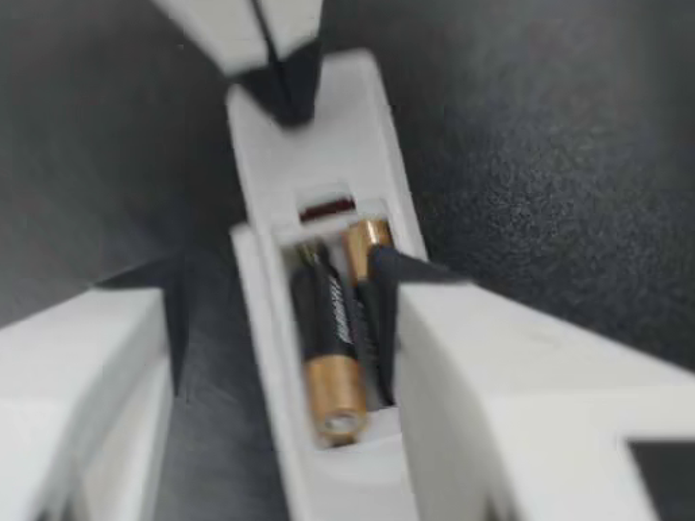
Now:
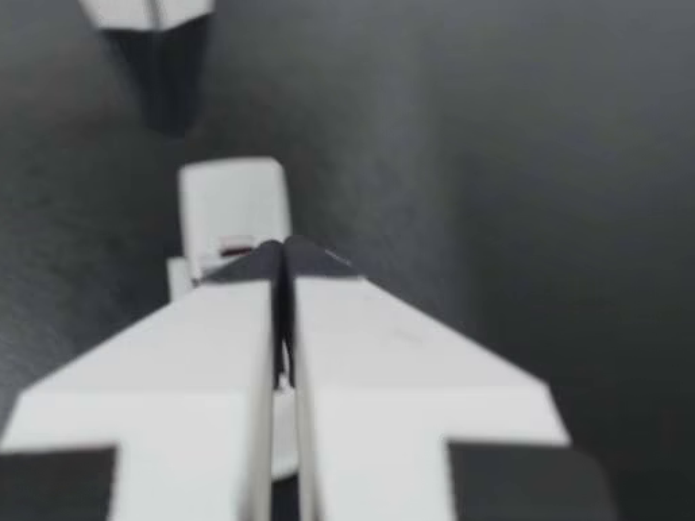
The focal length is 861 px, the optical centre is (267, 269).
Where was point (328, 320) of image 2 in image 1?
moved
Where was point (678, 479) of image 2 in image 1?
out of view
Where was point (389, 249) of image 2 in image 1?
[565, 152]
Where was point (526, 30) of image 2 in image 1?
out of view
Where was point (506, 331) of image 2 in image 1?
out of view
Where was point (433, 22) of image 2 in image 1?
out of view
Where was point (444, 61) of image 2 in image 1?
out of view
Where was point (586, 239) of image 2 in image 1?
out of view
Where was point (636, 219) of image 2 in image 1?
out of view
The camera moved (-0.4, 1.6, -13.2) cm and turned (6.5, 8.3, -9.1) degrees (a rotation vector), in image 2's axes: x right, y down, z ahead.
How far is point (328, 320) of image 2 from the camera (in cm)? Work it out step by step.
Same point in image 1: it moved, so can't triangulate
Depth: about 8.6 cm
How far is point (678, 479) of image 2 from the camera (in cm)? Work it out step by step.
Same point in image 1: out of view, so can't triangulate
Depth: about 34.2 cm
